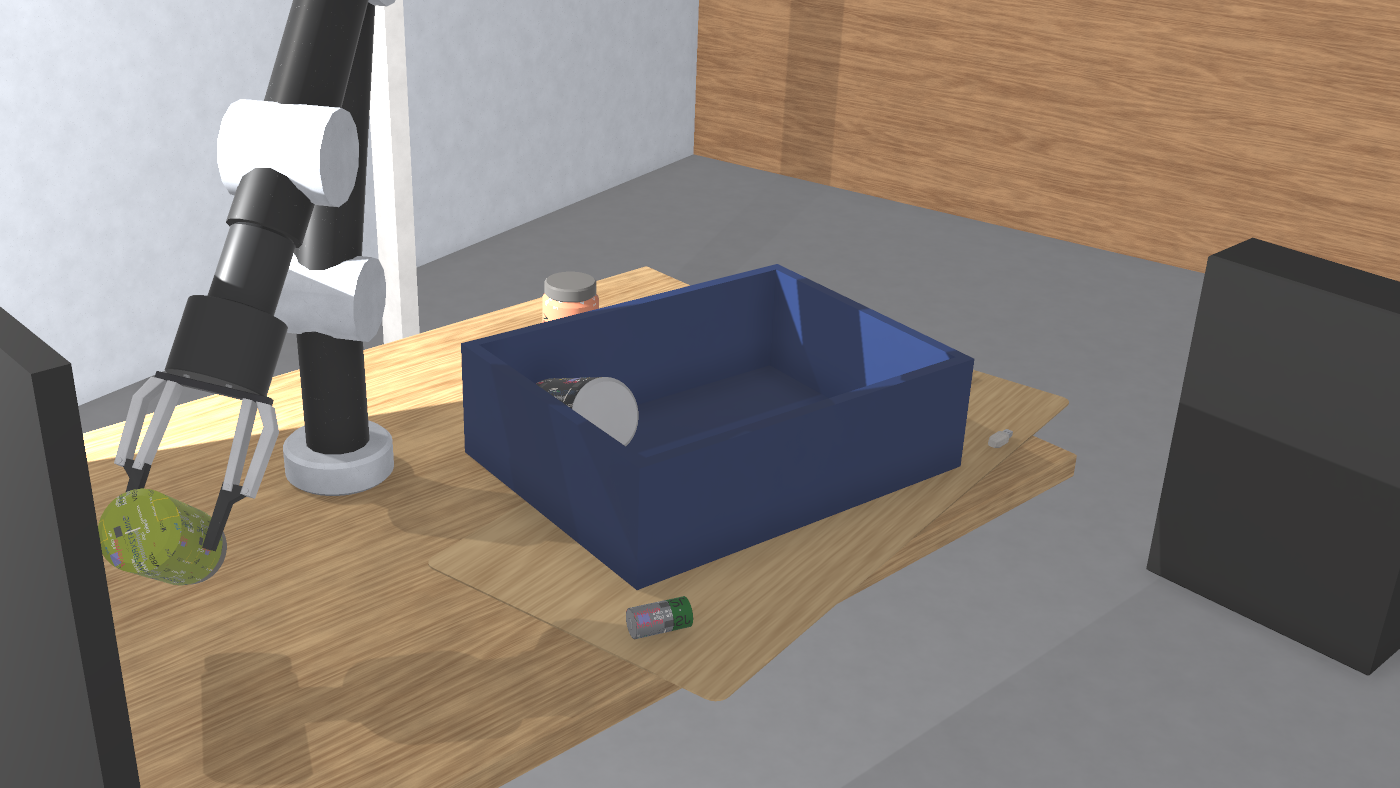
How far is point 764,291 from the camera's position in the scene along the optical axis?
1658mm

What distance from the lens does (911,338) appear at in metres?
1.507

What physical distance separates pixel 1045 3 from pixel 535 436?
12.005 ft

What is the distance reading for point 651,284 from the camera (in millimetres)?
1928

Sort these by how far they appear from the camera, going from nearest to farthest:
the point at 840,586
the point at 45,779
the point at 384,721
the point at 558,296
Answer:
the point at 45,779
the point at 384,721
the point at 840,586
the point at 558,296

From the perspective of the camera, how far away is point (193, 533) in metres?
1.109

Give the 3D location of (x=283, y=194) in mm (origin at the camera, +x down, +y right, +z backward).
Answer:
(-156, -325, -1170)

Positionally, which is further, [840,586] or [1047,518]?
[1047,518]

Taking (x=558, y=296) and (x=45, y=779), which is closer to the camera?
(x=45, y=779)

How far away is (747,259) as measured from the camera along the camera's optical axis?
457.8 centimetres

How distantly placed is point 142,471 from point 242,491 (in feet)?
0.265

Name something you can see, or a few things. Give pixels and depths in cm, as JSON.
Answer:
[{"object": "jar", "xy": [159, 538], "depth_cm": 107.7}, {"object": "battery", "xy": [659, 617], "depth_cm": 122.0}]

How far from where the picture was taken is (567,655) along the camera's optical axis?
120.7cm

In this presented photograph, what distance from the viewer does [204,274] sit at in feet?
12.328

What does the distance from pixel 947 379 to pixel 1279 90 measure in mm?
3307

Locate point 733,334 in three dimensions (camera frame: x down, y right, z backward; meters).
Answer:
(-0.066, 0.037, -1.654)

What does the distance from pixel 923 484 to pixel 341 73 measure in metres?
0.671

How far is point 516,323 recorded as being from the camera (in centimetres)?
180.0
